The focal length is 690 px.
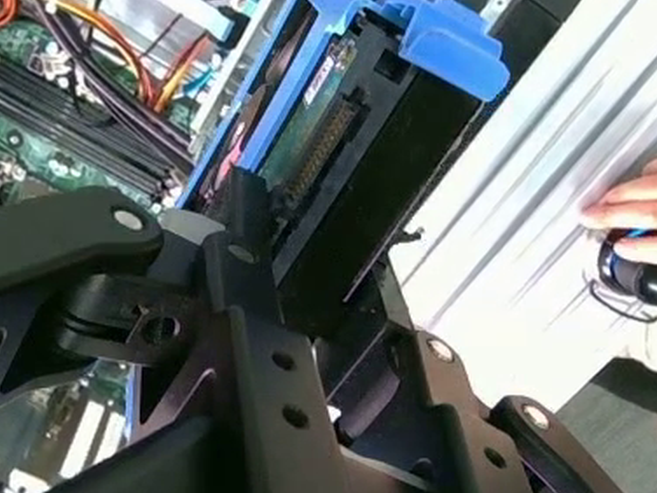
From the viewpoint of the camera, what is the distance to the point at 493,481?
92 mm

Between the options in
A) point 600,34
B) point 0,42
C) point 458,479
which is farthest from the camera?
point 600,34

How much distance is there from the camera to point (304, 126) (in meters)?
0.15

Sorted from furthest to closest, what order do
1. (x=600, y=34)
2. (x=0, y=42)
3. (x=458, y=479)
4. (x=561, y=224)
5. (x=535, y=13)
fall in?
1. (x=561, y=224)
2. (x=600, y=34)
3. (x=0, y=42)
4. (x=535, y=13)
5. (x=458, y=479)

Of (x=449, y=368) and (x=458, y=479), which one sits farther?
(x=449, y=368)

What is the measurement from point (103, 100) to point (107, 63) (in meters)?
0.04

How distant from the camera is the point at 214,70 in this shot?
385mm

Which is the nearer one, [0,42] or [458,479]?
[458,479]

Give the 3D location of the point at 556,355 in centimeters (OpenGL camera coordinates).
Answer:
(17.7, -8.6, -56.1)

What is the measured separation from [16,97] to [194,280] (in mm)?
381

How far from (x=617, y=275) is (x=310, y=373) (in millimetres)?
452

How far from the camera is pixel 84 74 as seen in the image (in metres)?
0.38

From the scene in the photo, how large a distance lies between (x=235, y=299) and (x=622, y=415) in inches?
68.77

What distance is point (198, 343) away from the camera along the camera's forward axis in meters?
0.10

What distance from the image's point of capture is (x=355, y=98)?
0.442ft

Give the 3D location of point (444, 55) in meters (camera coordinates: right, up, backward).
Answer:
(0.019, 0.033, -0.123)

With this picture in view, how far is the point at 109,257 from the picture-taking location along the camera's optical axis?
0.10 meters

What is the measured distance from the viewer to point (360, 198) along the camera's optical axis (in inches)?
5.32

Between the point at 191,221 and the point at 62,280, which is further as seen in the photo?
the point at 191,221

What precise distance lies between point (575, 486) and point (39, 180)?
16.98 inches

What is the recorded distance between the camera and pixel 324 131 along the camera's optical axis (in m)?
0.14

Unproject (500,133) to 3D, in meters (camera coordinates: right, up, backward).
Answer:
(0.112, 0.074, -0.479)

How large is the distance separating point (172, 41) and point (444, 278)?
0.26 meters
